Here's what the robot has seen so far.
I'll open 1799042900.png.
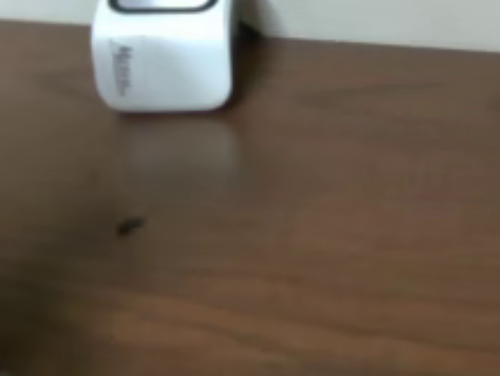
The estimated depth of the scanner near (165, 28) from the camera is 49.5 cm.
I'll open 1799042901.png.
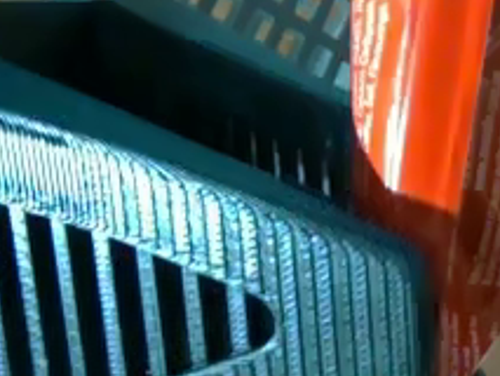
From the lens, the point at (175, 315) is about 8.1 cm away.
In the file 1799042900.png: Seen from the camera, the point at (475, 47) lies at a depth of 57.8 cm.
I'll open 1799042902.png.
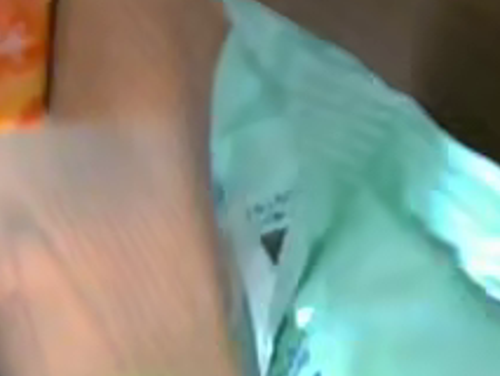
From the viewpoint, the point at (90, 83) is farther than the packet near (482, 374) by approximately 14.5 cm.
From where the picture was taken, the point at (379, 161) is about 10.0 cm away.
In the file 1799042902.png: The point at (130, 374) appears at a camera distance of 22.6 cm.
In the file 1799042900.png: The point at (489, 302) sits 34.1 cm from the camera.
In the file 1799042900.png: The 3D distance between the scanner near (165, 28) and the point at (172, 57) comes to 1.8 cm.
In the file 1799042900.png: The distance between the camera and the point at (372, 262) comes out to 37.5 cm.
